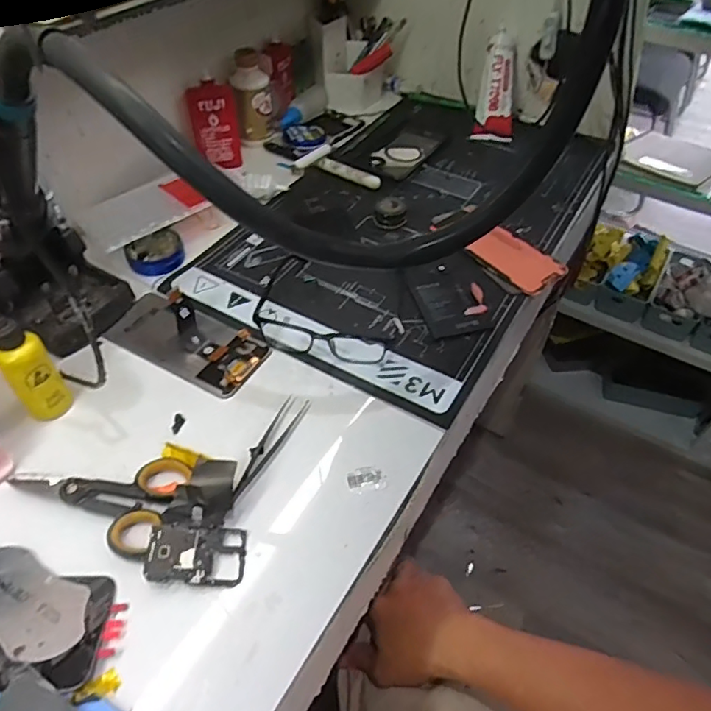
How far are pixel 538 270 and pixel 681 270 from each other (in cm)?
81.9

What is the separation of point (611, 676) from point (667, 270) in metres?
1.077

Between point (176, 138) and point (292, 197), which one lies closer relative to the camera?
point (176, 138)

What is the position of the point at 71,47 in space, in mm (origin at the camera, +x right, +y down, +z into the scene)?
(-150, -162, 289)

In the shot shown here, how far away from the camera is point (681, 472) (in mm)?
1315

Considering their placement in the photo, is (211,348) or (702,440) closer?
(211,348)

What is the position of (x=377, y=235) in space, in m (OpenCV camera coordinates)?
(0.027, -0.143, 0.658)

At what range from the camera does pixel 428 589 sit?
0.515 meters

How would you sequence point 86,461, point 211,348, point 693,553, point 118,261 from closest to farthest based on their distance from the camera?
1. point 86,461
2. point 211,348
3. point 118,261
4. point 693,553

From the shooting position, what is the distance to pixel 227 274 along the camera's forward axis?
59.9 centimetres

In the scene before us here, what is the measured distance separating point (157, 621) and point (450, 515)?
96.3 centimetres

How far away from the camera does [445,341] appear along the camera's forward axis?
538 mm

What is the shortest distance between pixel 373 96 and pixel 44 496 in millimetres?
741

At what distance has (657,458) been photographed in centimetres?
134.2

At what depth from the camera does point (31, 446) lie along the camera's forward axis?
0.447 metres

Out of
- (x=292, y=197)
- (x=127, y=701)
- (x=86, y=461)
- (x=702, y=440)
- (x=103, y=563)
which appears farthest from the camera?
(x=702, y=440)

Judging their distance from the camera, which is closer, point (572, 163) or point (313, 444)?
point (313, 444)

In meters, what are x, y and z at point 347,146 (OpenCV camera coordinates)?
(-0.012, -0.301, 0.790)

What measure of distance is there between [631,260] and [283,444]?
1.116 m

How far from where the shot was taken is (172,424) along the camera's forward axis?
466 millimetres

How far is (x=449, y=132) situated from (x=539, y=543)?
0.887 meters

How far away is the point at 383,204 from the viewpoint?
25.92 inches

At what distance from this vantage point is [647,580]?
1.185 metres
